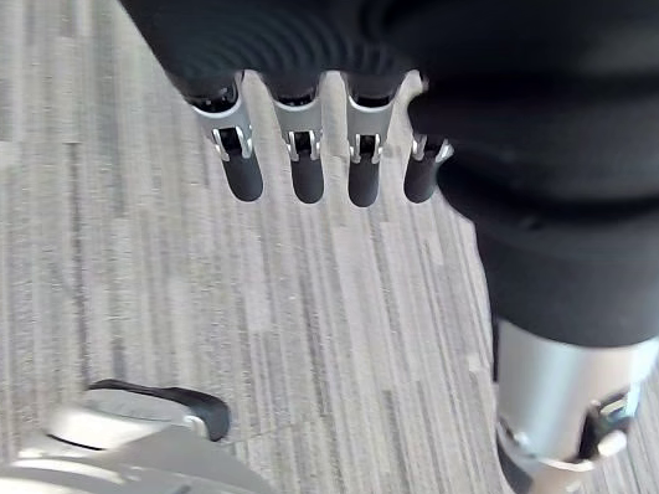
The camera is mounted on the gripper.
Camera-wise, the spot at (571, 472) or the spot at (250, 219), which is closer? the spot at (571, 472)
is the spot at (626, 423) behind the spot at (644, 314) depth-wise
Answer yes or no. yes
How far back from the lens is the spot at (194, 442)? Roughly is fine. Say it as you would aloud. thirty centimetres
By what amount is the spot at (434, 425) deeper than the spot at (4, 407)? Roughly is fine. Say it as you would aloud. twenty-two centimetres
